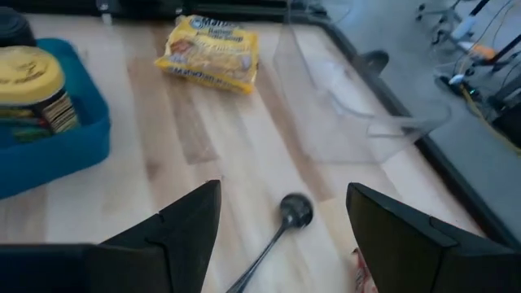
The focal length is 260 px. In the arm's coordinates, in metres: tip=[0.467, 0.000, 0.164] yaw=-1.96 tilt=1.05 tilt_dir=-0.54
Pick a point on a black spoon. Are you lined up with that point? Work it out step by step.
Black spoon: pixel (289, 213)
Spot straight below the gripper: (225, 282)
Offset right in the picture ≈ 0.063 m
Offset up in the picture ≈ 0.069 m
Picture right, in the arm's axes = (cos(yaw), sin(yaw)) = (cos(-1.96), sin(-1.96)) = (-0.379, -0.925)
Picture up, in the arm's axes = (-sin(yaw), cos(yaw)) = (0.925, -0.379)
Move = offset right · picture right + offset up · picture up = 0.063 · (-0.379, -0.925) + 0.069 · (0.925, -0.379) = (0.040, -0.084) m
New position = tip + move = (0.467, 0.000) + (0.040, -0.084) = (0.507, -0.084) m
Distance to move = √(0.040² + (-0.084)²) = 0.093 m
Lined up (within 0.02 m)? 0.093 ≥ 0.02, so no
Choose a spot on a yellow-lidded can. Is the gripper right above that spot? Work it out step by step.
Yellow-lidded can: pixel (32, 85)
Spot straight below the gripper: (225, 282)
Offset right in the picture ≈ -0.158 m
Offset up in the picture ≈ 0.093 m
Picture right, in the arm's axes = (cos(yaw), sin(yaw)) = (cos(-1.96), sin(-1.96)) = (-0.379, -0.925)
Picture up, in the arm's axes = (-sin(yaw), cos(yaw)) = (0.925, -0.379)
Move = offset right · picture right + offset up · picture up = -0.158 · (-0.379, -0.925) + 0.093 · (0.925, -0.379) = (0.146, 0.111) m
New position = tip + move = (0.467, 0.000) + (0.146, 0.111) = (0.613, 0.111) m
Distance to move = √(0.146² + 0.111²) = 0.183 m
Lined up (within 0.02 m)? 0.183 ≥ 0.02, so no
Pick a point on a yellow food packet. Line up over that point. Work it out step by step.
Yellow food packet: pixel (207, 52)
Spot straight below the gripper: (225, 282)
Offset right in the picture ≈ -0.054 m
Offset up in the picture ≈ 0.271 m
Picture right, in the arm's axes = (cos(yaw), sin(yaw)) = (cos(-1.96), sin(-1.96)) = (-0.379, -0.925)
Picture up, in the arm's axes = (-sin(yaw), cos(yaw)) = (0.925, -0.379)
Move = offset right · picture right + offset up · picture up = -0.054 · (-0.379, -0.925) + 0.271 · (0.925, -0.379) = (0.271, -0.053) m
New position = tip + move = (0.467, 0.000) + (0.271, -0.053) = (0.738, -0.053) m
Distance to move = √(0.271² + (-0.053)²) = 0.276 m
Lined up before the move (within 0.02 m)? 0.276 ≥ 0.02, so no
